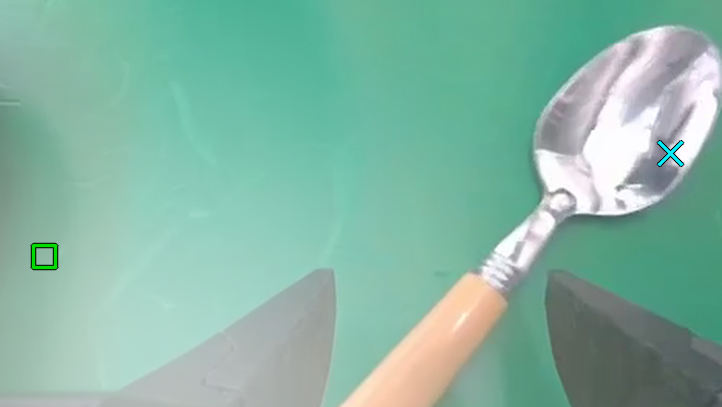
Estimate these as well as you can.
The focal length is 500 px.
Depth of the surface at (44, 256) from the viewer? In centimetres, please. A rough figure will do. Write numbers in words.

Fourteen centimetres

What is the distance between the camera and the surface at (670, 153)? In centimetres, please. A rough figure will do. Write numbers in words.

Thirteen centimetres

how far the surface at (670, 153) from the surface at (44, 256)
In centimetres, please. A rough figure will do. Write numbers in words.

Seventeen centimetres

